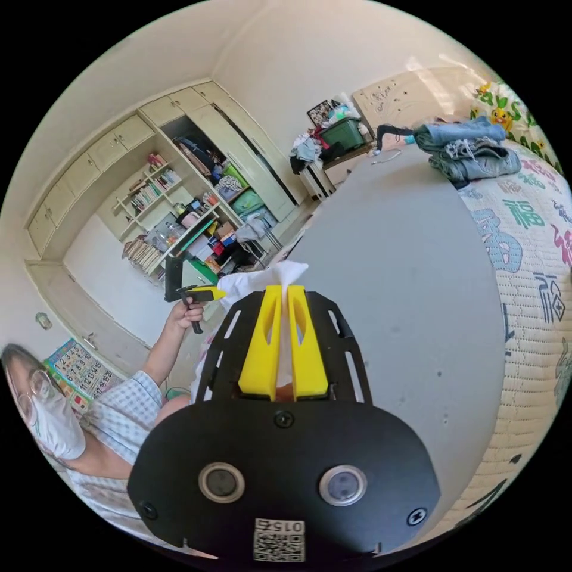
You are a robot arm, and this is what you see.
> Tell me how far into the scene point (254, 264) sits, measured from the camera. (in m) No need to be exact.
1.86 m
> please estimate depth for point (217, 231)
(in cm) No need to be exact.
173 cm
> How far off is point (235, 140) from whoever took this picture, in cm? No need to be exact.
152 cm
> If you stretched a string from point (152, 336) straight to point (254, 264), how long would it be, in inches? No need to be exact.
64 in
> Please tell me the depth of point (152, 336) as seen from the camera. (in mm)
1727 mm
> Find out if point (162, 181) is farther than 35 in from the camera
yes
